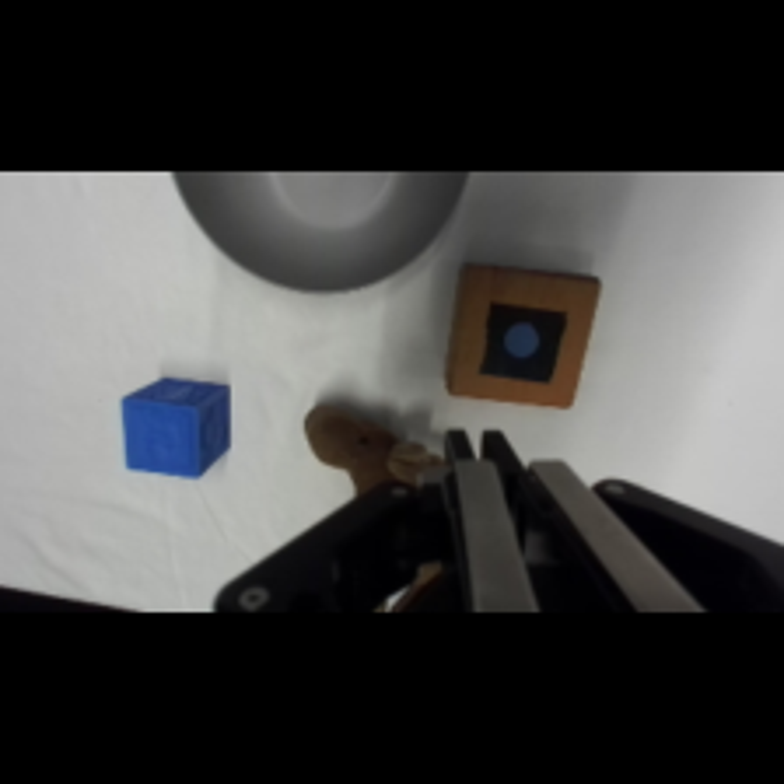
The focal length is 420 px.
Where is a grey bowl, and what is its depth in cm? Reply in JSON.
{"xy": [295, 229], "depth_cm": 29.9}
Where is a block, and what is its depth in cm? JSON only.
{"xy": [519, 337], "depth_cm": 28.6}
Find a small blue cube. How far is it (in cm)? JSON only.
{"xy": [173, 428], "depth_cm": 30.5}
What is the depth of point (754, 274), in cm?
29.7
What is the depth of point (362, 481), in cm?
30.5
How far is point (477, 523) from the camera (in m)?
0.09
